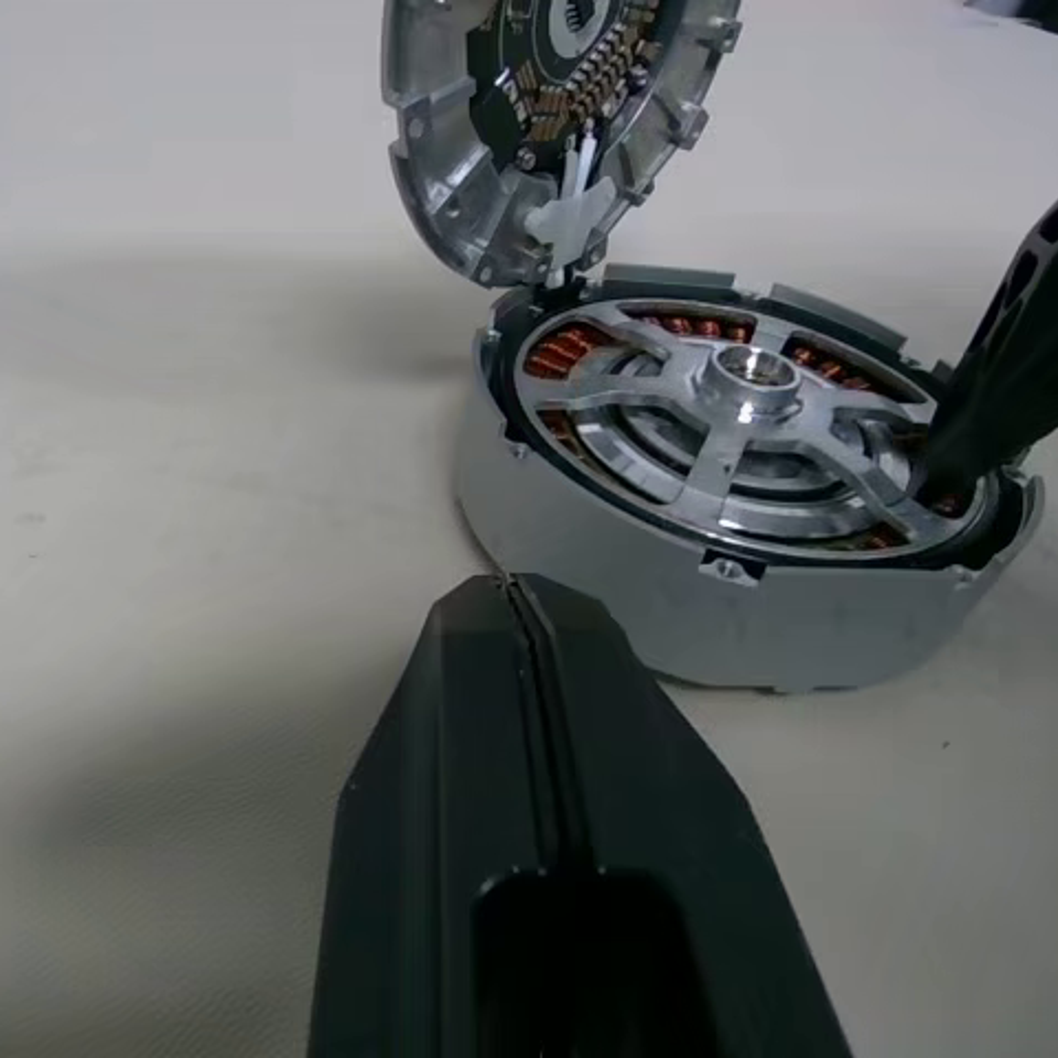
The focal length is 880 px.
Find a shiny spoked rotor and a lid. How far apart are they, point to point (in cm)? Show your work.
Shiny spoked rotor: at (735, 428), depth: about 14.2 cm
Lid: at (545, 111), depth: about 15.3 cm
Difference in the image plane: about 6.4 cm
Depth difference = 15.3 - 14.2 = 1.1 cm
Distance = sqrt(difference in the image plane^2 + depth difference^2) = sqrt(6.4^2 + 1.1^2) = 6.5 cm
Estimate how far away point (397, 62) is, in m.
0.121
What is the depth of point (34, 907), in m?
0.097
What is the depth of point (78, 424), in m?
0.165
